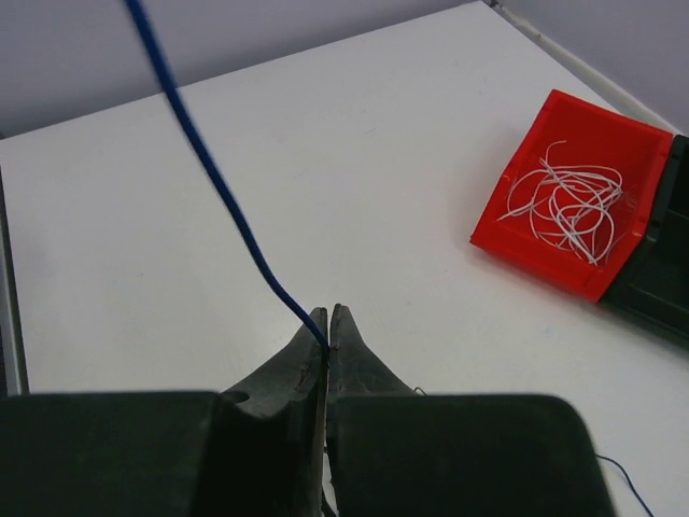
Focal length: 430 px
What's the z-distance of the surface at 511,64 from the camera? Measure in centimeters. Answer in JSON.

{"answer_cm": 57.7}

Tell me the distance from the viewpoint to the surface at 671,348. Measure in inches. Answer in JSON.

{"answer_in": 14.5}

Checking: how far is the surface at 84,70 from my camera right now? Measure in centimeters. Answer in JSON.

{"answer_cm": 49.8}

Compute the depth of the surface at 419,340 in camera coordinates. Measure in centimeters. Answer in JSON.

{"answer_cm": 36.6}

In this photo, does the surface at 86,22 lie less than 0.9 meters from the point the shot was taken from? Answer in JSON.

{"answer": true}

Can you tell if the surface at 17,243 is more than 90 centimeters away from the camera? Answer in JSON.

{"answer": false}

